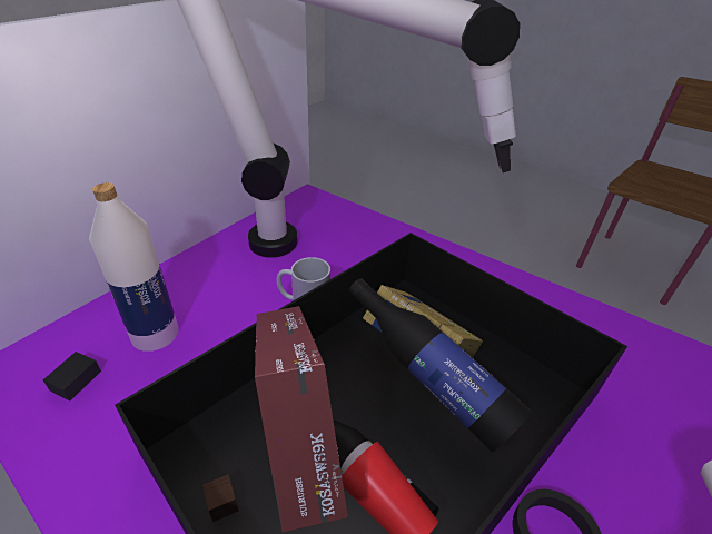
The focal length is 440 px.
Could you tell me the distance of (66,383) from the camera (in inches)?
26.24

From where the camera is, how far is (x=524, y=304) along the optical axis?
0.764m

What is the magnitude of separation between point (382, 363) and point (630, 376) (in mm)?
414

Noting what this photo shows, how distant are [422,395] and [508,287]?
9.27 inches

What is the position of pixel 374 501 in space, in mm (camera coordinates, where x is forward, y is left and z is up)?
(487, -19, -259)

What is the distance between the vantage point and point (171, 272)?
3.104 feet

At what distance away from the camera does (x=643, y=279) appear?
2.312 meters

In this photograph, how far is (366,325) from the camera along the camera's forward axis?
33.16 inches

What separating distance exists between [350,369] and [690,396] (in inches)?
21.44

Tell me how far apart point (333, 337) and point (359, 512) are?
308 mm

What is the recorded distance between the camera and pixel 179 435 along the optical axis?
0.640 meters

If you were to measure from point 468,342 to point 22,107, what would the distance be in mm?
787

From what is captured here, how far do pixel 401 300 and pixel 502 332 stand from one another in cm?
21.9

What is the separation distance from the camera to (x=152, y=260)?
687 millimetres

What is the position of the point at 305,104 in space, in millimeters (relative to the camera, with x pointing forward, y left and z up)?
(1150, 136, 431)

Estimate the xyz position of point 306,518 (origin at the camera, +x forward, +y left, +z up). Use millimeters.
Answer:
(400, 46, -232)

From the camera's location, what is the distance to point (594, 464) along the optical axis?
0.655m

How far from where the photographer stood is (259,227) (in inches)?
38.78
